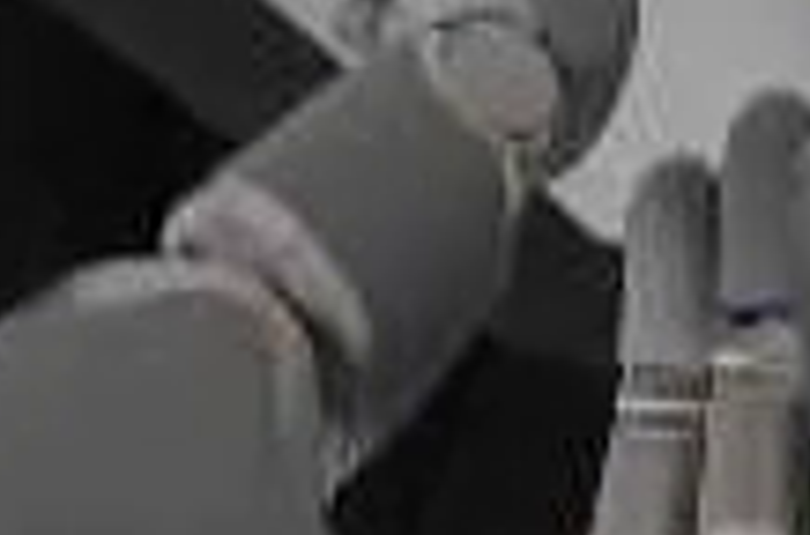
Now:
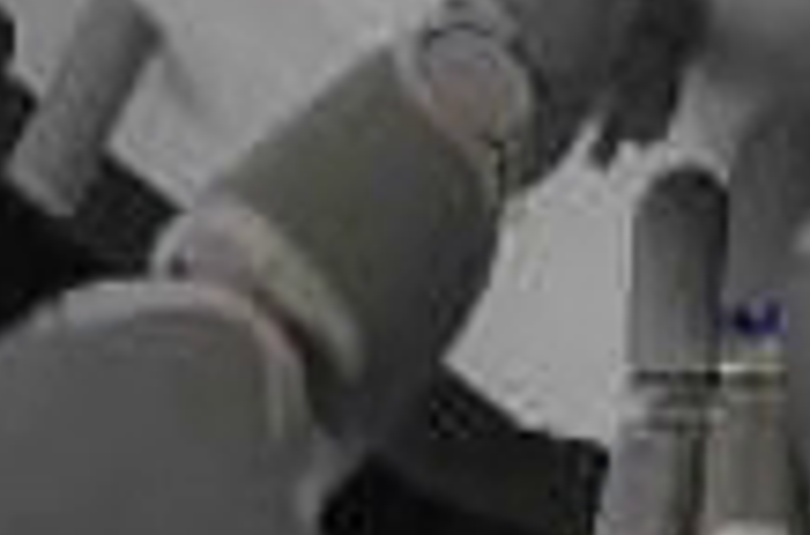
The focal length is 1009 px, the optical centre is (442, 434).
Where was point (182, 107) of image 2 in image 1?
out of view
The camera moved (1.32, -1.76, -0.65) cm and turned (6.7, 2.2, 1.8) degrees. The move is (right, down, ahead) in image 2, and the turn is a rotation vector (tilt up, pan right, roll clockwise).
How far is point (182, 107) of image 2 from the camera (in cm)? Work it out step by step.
Same point in image 1: out of view, so can't triangulate
Estimated depth ≈ 21.5 cm
